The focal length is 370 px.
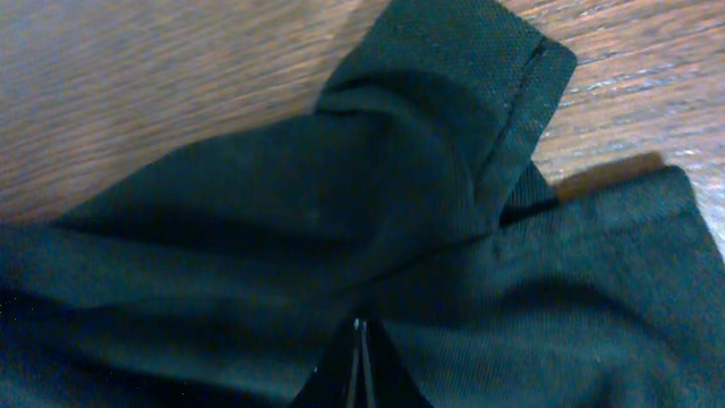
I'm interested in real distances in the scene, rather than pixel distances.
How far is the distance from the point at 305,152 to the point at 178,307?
0.075 meters

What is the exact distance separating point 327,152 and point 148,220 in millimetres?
73

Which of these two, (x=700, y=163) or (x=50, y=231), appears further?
(x=50, y=231)

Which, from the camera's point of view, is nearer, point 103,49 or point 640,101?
point 640,101

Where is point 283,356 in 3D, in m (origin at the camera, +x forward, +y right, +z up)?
(0.121, -0.025, -0.051)

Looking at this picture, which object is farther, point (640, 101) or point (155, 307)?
point (155, 307)

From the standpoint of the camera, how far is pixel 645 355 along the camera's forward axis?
0.090m

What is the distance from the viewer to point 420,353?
10.7 cm

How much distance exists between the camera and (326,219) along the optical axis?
111 mm

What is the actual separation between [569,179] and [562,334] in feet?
0.131

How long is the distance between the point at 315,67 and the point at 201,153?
0.157 feet

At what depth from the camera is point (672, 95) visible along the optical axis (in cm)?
8.3

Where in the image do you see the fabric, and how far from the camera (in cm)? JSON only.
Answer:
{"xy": [340, 193], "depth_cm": 10.9}

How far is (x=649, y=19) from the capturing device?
3.22 inches

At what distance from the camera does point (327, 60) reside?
10.5 centimetres

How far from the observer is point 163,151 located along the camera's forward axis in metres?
0.126

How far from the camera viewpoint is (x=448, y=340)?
0.342ft

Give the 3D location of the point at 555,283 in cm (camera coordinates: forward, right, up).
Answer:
(9.5, 5.1, -2.1)
